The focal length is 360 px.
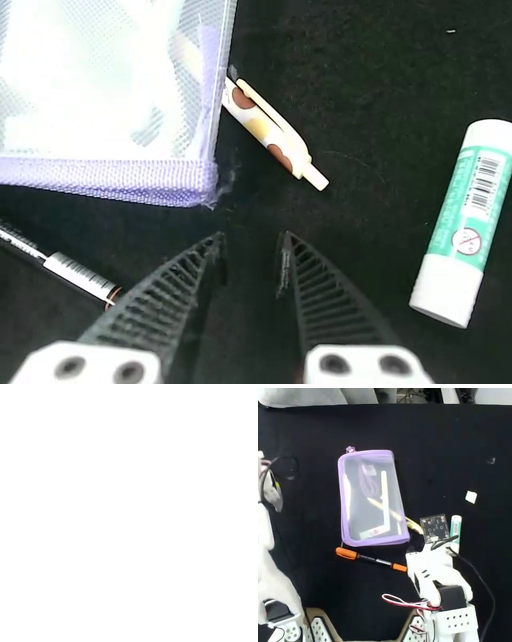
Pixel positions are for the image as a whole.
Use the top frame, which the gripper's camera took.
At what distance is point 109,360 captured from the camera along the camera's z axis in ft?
0.247

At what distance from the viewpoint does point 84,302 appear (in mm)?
152

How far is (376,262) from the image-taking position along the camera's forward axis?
15.4 centimetres

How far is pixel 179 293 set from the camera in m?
0.100

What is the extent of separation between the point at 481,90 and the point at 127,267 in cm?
18.0

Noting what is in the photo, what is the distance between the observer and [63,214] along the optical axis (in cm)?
16.1

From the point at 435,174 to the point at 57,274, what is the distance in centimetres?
16.5

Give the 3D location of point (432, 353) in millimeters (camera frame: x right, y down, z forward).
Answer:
(73, 67, 145)

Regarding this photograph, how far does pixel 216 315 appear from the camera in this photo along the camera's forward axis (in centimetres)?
15.1

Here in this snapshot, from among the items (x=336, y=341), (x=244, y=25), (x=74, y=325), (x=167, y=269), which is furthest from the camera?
(x=244, y=25)

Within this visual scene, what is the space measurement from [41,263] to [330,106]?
0.142 meters

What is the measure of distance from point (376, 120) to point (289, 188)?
0.052 meters

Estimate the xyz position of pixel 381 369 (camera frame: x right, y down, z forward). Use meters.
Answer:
(0.027, 0.038, 0.076)

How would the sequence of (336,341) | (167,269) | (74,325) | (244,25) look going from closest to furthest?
(336,341) → (167,269) → (74,325) → (244,25)

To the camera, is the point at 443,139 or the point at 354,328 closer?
the point at 354,328

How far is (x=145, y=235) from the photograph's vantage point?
0.519 ft

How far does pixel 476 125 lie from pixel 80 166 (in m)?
0.159

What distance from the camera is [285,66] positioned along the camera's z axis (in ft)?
0.572

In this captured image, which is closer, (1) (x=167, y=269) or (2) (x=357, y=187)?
(1) (x=167, y=269)

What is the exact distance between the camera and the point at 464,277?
13.7 centimetres

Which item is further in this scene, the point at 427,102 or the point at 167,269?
the point at 427,102

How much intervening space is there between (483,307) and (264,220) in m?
0.097

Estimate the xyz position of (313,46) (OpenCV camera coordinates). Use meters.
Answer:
(0.031, -0.069, 0.176)
